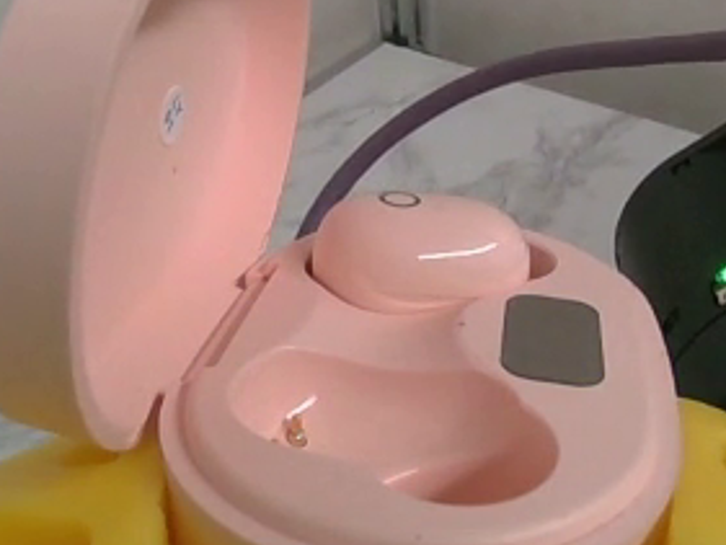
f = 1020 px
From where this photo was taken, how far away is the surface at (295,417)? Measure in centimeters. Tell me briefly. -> Somewhere near 8.2 cm.
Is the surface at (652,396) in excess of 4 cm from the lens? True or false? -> True
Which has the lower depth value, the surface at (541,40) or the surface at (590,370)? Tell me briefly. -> The surface at (590,370) is nearer the lens.
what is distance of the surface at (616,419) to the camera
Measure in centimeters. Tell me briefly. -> Maybe 7.7 cm.
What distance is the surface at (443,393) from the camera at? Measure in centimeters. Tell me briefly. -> Around 8.3 cm.
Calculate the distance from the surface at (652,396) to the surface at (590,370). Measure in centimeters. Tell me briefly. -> I get 0.5 cm.
